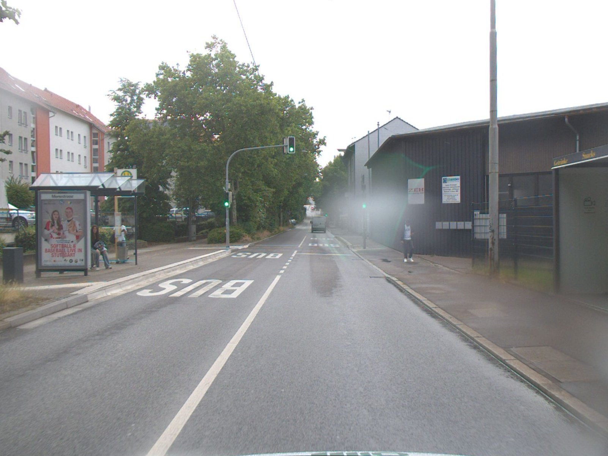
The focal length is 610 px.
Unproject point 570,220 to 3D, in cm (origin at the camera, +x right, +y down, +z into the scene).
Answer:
(478, -12, 1081)

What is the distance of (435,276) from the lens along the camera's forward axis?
1758cm

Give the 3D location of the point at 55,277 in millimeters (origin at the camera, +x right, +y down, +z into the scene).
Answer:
(-6740, 1275, 16918)

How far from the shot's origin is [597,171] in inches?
457

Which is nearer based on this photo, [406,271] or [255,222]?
[406,271]

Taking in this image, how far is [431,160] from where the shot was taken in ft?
98.4

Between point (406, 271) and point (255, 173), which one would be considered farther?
point (255, 173)

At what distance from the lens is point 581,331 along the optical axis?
811 cm

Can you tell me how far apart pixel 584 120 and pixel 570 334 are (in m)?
19.0

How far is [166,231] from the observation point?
161ft

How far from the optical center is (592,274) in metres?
11.6

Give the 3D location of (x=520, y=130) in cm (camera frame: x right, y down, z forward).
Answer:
(949, -409, 2657)

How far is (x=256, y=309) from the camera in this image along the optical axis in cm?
1115

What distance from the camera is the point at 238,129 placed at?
42.6 metres

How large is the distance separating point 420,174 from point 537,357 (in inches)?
948

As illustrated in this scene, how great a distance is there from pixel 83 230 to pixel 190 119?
28.8 meters

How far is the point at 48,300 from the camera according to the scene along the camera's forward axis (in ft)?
35.9

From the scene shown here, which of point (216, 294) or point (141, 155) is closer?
point (216, 294)

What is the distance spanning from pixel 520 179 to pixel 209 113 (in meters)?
23.0

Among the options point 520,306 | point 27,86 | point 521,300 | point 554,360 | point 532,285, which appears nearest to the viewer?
point 554,360

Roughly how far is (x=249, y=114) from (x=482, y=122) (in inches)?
752

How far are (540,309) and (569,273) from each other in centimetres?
184

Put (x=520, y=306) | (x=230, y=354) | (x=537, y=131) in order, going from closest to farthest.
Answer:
(x=230, y=354) → (x=520, y=306) → (x=537, y=131)
